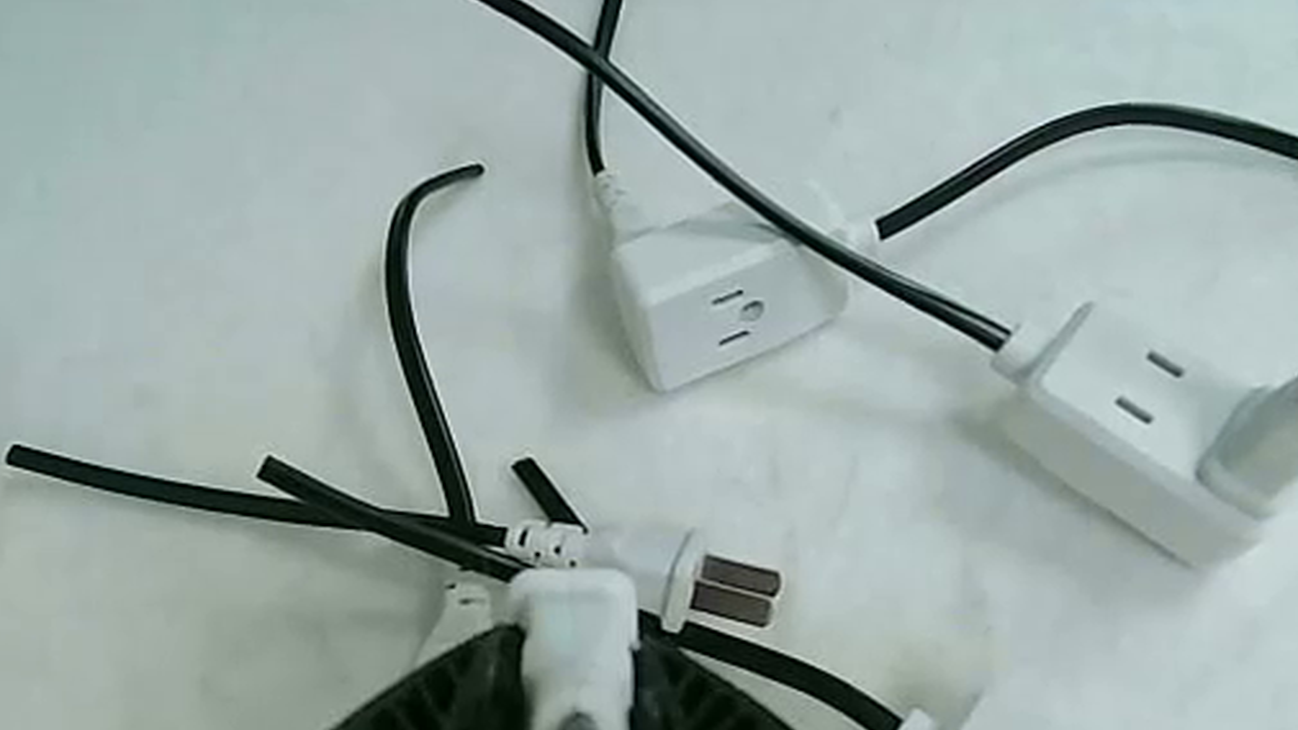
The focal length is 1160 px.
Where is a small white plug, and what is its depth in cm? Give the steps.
Position in the image: (666, 564)
Edges: (567, 525), (768, 623)
Size in the image = sqrt((768 - 567)^2 + (623 - 525)^2) = 224 px
Real size: about 4.3 cm
Depth = focal length * real size / size in the image = 1160 * 4.3 / 224 = 22.3 cm
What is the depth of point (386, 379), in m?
0.276
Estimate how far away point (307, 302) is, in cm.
29.3
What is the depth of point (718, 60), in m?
0.306
